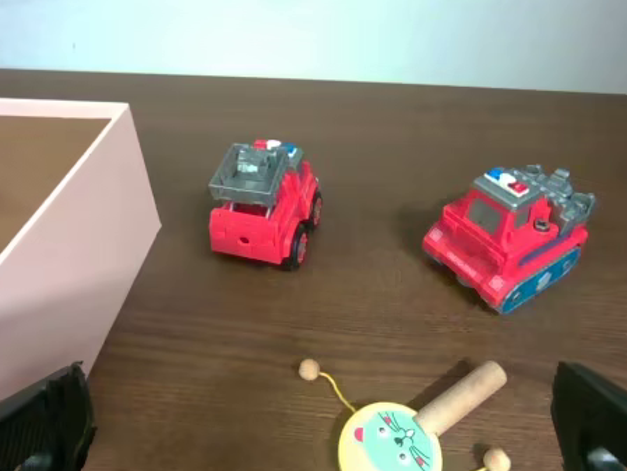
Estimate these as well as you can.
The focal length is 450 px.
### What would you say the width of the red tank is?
4.2 inches

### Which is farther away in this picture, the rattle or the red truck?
The red truck

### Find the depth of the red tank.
10.4 inches

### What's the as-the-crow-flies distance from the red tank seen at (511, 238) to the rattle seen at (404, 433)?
5.0 inches

